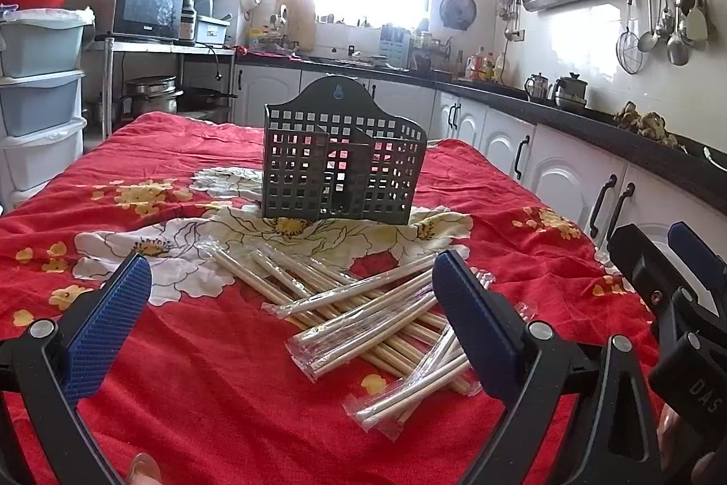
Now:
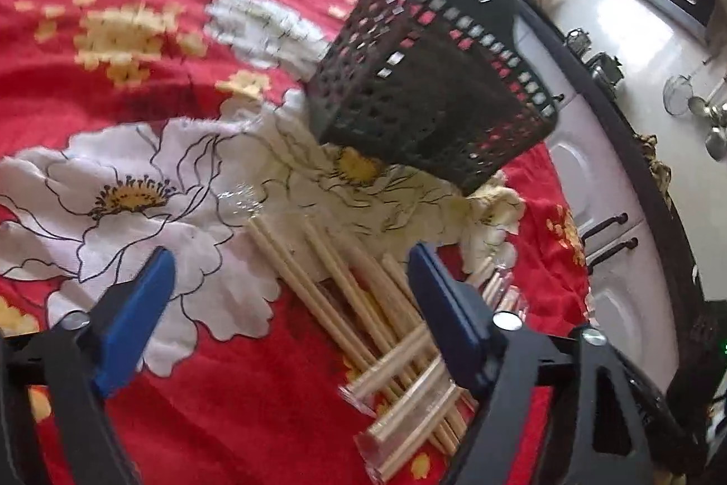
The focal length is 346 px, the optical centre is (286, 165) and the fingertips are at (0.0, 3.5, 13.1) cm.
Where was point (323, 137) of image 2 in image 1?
[263, 216]
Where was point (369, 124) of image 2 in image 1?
[289, 200]
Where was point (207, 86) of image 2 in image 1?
[190, 206]
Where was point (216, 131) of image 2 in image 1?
[195, 221]
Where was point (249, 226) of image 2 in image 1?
[216, 256]
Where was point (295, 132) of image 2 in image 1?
[243, 216]
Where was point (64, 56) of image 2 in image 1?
[110, 204]
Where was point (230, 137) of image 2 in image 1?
[203, 223]
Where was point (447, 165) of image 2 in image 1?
[360, 211]
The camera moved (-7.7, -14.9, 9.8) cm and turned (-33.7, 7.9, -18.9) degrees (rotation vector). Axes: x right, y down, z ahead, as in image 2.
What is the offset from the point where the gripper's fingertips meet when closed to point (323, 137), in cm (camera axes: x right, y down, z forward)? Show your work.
Same point in image 1: (263, 216)
Lens distortion: small
With the camera's turn undone = (263, 216) rotated by (33.7, -7.9, 18.9) degrees = (229, -17)
Parallax in y = -17 − 137 = -154 px
Pixels from centre = -17 − 165 = -182 px
Depth = (focal length × move down − pixels from centre × move ahead) / parallax = (346 × (-14.9) − (-182) × 9.8) / (-154) = (-5155.4 − (-1783.6)) / (-154) = -3371.8 / (-154) = 21.9 cm
Right of the camera = (x − centre x) × depth / focal length = (323 − 286) × 21.9 / 346 = 2.3 cm
Down from the camera = (y − centre y) × depth / focal length = (137 − 165) × 21.9 / 346 = -1.8 cm
Offset = (right, down, depth) − fingertips = (2.3, -1.8, 21.9) − (0.0, 3.5, 13.1) = (2.3, -5.3, 8.8) cm
Would the fingertips close on that exact spot? no
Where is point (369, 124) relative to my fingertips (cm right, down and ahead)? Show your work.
Same point in image 1: (289, 200)
Lens distortion: small
With the camera's turn undone = (289, 200) rotated by (33.7, -7.9, 18.9) degrees = (262, -25)
Parallax in y = -25 − 124 = -149 px
Pixels from centre = -25 − 165 = -190 px
Depth = (focal length × move down − pixels from centre × move ahead) / parallax = (346 × (-14.9) − (-190) × 9.8) / (-149) = (-5155.4 − (-1862)) / (-149) = -3293.4 / (-149) = 22.1 cm
Right of the camera ≈ 5.5 cm
Down from the camera ≈ -2.7 cm
Offset = (right, down, depth) − fingertips = (5.5, -2.7, 22.1) − (0.0, 3.5, 13.1) = (5.5, -6.2, 9.0) cm
Would the fingertips close on that exact spot? no
